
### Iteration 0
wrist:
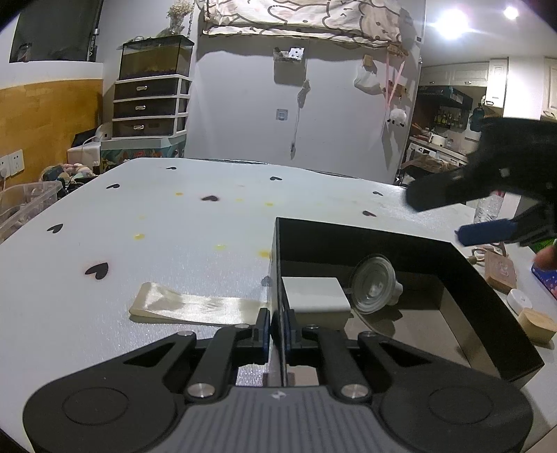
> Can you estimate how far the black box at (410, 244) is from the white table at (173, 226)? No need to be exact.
29 centimeters
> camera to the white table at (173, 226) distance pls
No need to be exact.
33 centimeters
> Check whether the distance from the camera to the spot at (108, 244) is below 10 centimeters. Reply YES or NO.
NO

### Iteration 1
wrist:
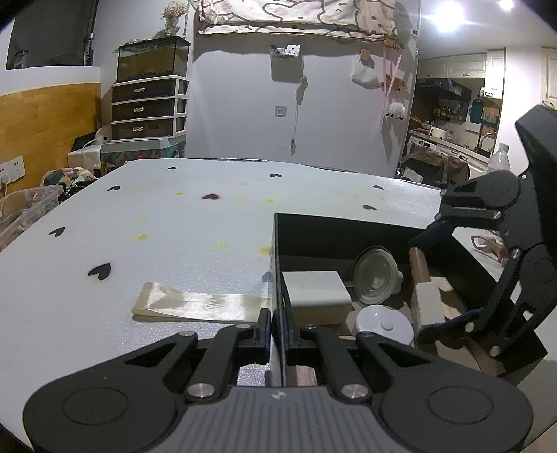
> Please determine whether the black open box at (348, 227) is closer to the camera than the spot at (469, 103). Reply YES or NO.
YES
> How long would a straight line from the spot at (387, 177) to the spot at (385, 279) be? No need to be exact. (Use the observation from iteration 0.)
126 centimeters

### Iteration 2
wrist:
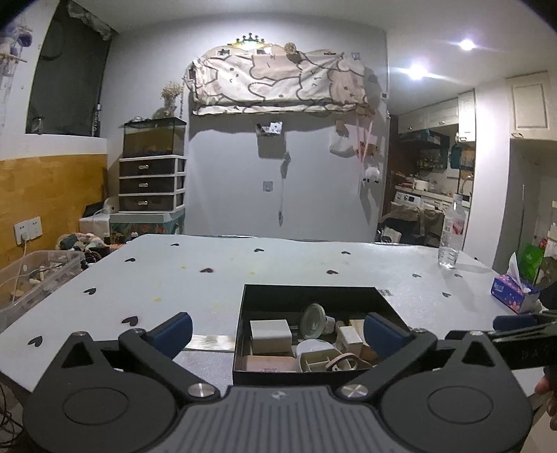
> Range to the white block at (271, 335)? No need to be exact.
32 centimeters
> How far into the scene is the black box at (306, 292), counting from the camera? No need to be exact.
37 centimeters
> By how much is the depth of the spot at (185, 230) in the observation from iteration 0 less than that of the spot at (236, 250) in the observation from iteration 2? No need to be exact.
39 centimeters
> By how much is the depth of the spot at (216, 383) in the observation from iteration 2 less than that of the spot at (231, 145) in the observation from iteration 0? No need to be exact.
95 centimeters
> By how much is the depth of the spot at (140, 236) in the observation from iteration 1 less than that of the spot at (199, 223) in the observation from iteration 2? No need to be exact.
115 centimeters
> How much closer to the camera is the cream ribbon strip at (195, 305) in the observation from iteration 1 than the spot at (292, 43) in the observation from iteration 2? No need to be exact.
87 centimeters
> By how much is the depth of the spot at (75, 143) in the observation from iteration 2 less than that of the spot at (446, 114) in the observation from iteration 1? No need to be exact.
154 centimeters
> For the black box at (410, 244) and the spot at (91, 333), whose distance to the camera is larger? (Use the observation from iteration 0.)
The black box at (410, 244)
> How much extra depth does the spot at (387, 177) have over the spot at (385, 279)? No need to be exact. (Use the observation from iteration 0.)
107 centimeters
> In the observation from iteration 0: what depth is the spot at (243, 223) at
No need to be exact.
36 centimeters
